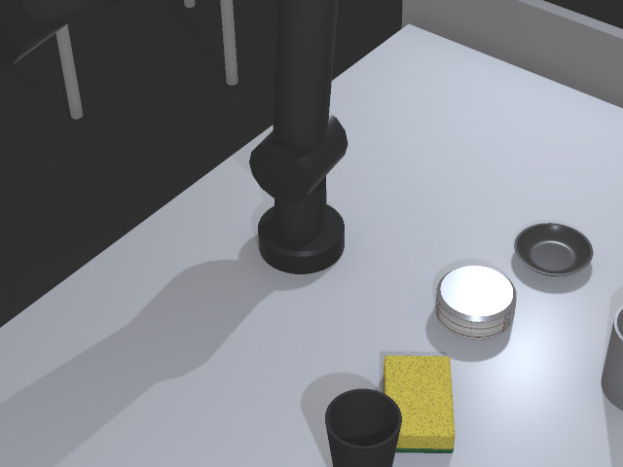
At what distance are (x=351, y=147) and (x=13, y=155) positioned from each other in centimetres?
140.8

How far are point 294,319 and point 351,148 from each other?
30.8cm

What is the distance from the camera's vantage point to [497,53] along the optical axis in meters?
1.683

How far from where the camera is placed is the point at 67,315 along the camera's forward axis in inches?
52.39

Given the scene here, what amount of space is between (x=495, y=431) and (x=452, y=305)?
0.149m

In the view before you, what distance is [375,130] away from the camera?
5.152 feet

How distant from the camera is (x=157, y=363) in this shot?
1.277m

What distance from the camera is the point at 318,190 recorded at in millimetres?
1325

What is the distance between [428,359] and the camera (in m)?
1.235

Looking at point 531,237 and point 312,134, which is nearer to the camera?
point 312,134

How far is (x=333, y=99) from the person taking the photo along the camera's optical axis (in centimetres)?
162.3

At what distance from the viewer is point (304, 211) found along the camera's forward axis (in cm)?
133.3

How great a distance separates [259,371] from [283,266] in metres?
0.147

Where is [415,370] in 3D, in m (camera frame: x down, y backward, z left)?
(0.137, -1.225, -0.104)

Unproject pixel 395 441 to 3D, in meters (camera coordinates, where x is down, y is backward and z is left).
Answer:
(0.184, -1.084, -0.075)

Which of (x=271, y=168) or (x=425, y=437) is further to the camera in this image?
(x=271, y=168)

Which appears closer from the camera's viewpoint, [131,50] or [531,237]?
[531,237]
